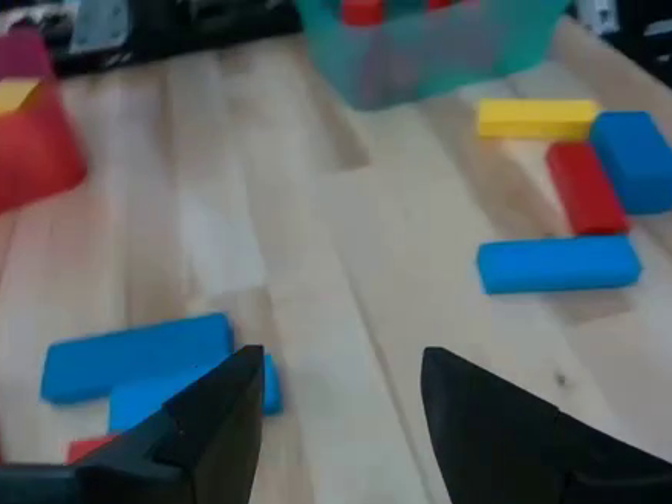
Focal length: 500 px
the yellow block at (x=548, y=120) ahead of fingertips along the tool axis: 24.5 centimetres
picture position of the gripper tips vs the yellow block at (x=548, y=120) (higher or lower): lower
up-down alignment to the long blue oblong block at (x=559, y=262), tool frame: down: 2.1 centimetres
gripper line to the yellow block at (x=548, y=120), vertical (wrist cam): up: 4.4 centimetres
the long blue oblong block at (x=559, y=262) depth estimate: 24.8 centimetres
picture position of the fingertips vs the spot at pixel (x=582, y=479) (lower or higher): higher
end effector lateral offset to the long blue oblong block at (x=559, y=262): right: 12.0 centimetres
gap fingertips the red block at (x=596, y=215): 22.4 centimetres
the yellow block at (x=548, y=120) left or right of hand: right
